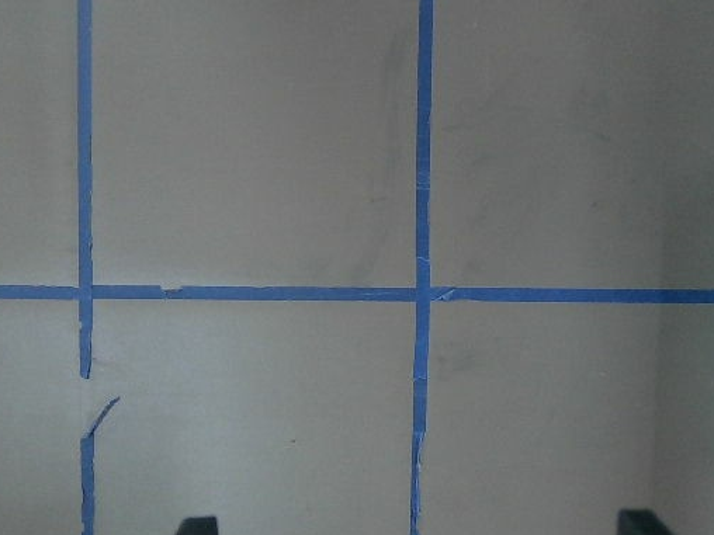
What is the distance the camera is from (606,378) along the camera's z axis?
1.554 feet

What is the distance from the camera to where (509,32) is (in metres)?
0.468

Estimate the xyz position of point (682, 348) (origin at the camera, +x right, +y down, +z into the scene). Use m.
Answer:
(0.240, 0.060, 0.472)

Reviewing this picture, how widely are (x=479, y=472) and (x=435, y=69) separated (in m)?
0.297

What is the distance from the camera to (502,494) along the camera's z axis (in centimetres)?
47.8

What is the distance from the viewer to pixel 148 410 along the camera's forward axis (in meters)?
0.481

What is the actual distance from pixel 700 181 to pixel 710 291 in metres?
0.080

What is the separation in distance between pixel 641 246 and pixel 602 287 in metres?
0.041

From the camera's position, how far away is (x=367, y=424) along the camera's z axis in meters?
0.478

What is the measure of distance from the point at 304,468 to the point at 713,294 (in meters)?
0.328

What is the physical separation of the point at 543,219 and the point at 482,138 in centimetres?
7.4

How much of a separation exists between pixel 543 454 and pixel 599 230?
170mm

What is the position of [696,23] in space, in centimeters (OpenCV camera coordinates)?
(24.4, -17.6, 46.5)

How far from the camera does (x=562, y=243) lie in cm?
47.2

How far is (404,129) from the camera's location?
47.1 cm

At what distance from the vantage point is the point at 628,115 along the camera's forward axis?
0.468 meters

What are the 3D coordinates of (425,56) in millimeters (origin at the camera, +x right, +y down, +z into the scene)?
(49, -151, 470)

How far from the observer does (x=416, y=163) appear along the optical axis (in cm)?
47.2
